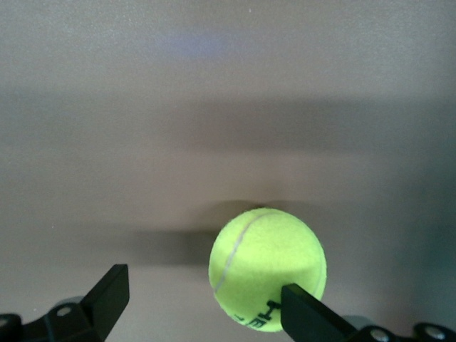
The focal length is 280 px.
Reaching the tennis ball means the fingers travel 1.2 inches to the right, 0.9 inches up and 0.8 inches back.
